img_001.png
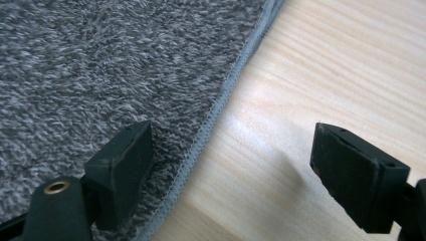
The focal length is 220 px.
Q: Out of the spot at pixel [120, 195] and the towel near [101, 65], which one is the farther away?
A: The towel near [101, 65]
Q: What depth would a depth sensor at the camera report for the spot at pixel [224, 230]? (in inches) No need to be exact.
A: 4 inches
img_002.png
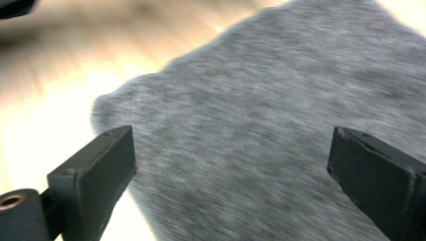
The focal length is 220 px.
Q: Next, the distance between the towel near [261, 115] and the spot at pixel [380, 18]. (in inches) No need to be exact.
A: 6 inches
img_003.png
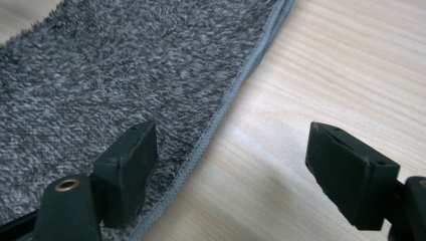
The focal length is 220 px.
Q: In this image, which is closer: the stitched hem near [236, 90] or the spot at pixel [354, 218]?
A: The spot at pixel [354, 218]
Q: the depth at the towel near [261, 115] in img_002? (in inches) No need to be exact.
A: 6 inches
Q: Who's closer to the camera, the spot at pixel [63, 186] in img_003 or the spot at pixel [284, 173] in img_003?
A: The spot at pixel [63, 186] in img_003
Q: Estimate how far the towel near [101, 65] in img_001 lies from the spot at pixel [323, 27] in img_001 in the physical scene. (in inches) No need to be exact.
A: 6 inches
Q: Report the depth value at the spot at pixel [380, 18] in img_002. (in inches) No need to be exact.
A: 8 inches
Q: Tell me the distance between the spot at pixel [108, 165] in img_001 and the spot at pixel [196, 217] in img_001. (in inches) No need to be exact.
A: 2 inches
